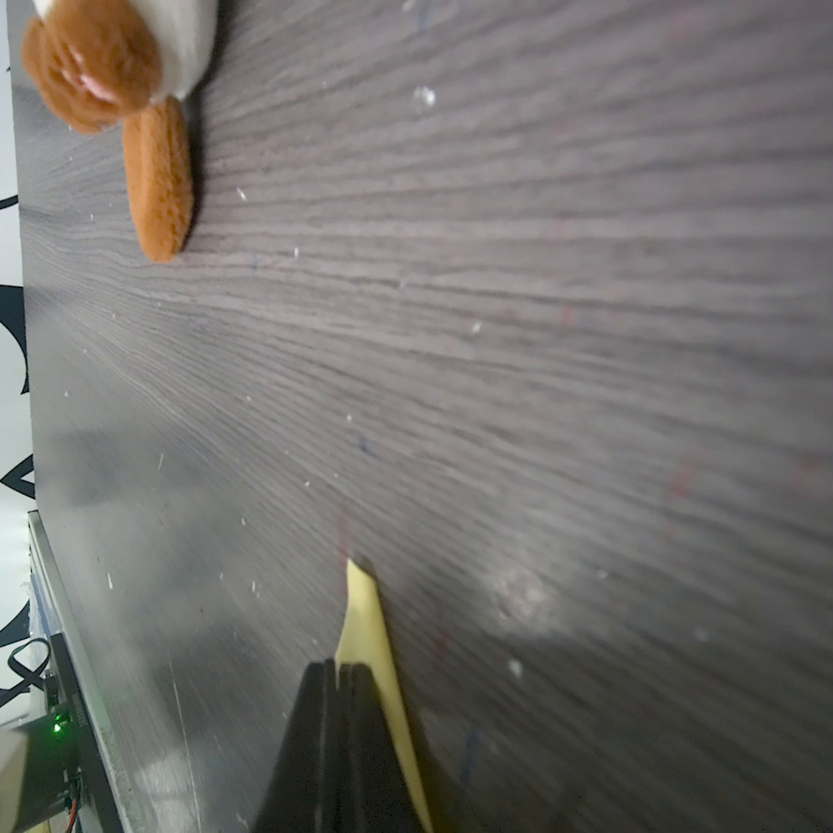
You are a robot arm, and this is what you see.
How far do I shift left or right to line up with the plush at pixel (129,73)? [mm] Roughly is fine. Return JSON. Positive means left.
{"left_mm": 55}

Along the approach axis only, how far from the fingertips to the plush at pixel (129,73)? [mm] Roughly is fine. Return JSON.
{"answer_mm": 73}

